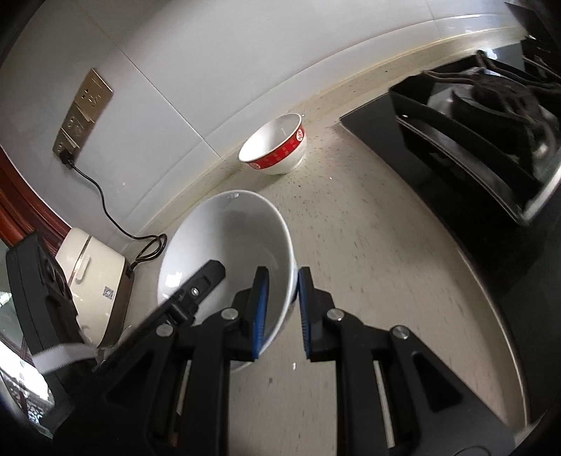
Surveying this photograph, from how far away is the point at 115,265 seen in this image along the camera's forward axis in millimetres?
403

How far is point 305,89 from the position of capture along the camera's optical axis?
0.375m

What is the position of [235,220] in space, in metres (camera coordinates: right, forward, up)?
(-0.037, 0.163, 0.001)

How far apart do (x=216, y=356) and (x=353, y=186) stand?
0.683ft

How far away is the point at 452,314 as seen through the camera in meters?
0.102

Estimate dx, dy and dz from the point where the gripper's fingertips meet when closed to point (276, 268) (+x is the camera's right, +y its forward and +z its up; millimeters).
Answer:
(-6, 21, 3)

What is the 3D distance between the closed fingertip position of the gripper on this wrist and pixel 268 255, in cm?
3.3

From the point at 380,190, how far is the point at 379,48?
0.388 meters

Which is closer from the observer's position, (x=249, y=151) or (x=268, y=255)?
(x=268, y=255)

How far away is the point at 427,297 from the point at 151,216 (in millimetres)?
586

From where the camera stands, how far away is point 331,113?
352mm

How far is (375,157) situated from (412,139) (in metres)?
0.051

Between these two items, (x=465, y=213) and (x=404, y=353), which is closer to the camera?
(x=404, y=353)

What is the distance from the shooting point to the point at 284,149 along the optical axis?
10.69 inches

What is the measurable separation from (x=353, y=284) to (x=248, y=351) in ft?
0.391

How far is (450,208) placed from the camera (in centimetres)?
13.8

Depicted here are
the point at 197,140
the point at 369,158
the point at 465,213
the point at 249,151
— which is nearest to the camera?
the point at 465,213

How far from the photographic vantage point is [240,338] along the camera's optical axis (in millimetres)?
70

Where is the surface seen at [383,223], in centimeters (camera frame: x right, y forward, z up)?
(8.8, 17.7, -0.2)

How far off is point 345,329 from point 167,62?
0.471 m

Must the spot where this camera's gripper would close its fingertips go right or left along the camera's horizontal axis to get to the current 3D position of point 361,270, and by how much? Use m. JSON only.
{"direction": "right", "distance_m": 0.062}

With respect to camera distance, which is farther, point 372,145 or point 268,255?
point 372,145

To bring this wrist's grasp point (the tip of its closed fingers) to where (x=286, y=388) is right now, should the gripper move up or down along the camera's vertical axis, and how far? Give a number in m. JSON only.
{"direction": "down", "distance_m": 0.097}

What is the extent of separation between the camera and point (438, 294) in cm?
11.7

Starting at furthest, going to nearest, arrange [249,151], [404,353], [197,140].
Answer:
[197,140] → [249,151] → [404,353]

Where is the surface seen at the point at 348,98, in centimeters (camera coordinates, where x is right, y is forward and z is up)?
(12.4, 35.2, 23.5)

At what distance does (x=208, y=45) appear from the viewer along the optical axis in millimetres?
281
